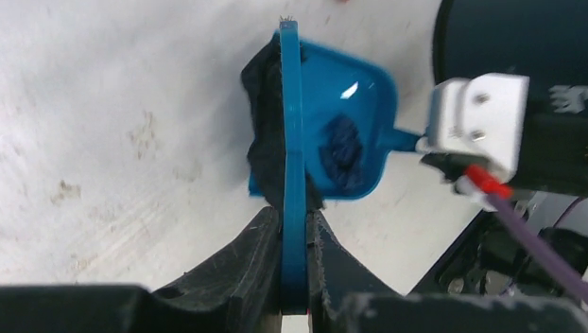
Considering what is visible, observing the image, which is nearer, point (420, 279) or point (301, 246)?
point (301, 246)

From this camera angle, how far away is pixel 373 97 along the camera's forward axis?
361mm

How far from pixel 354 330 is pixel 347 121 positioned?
0.32m

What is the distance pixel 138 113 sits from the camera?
0.33 m

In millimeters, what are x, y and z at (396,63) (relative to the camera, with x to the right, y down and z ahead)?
(113, -113, 447)

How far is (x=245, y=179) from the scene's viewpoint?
0.38m

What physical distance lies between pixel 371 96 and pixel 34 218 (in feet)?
0.92

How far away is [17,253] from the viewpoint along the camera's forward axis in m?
0.30

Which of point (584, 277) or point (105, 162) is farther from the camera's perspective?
point (584, 277)

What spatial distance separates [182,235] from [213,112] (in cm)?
11.0

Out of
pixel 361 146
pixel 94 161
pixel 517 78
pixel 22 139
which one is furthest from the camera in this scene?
pixel 361 146

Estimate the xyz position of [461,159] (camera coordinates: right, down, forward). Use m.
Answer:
(0.096, -0.004, 0.230)

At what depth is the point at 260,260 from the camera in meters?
0.10

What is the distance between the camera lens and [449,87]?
225 millimetres

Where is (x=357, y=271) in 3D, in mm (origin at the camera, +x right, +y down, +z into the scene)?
(14, 22, 86)

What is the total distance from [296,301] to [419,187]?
1.353ft

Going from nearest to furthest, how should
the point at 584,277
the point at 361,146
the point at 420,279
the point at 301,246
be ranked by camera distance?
1. the point at 301,246
2. the point at 361,146
3. the point at 584,277
4. the point at 420,279

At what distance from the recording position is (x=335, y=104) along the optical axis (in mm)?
347

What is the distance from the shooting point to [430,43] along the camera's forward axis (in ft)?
1.53

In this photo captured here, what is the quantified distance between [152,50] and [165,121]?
56 millimetres

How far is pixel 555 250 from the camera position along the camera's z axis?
0.46 meters

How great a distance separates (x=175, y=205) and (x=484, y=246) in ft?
1.39

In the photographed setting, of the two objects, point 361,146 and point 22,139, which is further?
point 361,146
